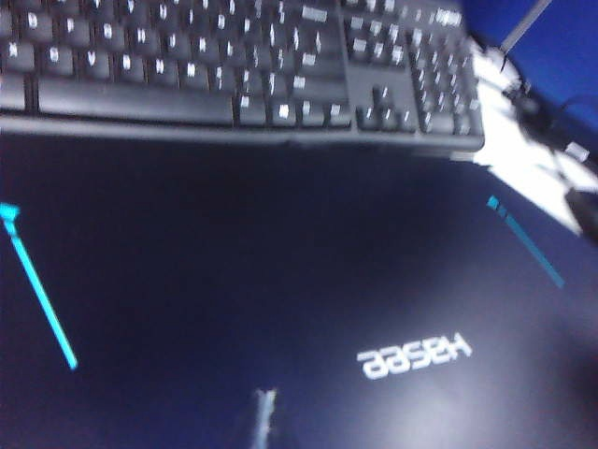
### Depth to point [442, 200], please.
approx. 30.3 centimetres

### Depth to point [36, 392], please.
approx. 15.4 centimetres

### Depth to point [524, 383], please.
approx. 24.5 centimetres

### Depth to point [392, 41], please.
approx. 36.3 centimetres

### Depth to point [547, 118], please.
approx. 44.2 centimetres

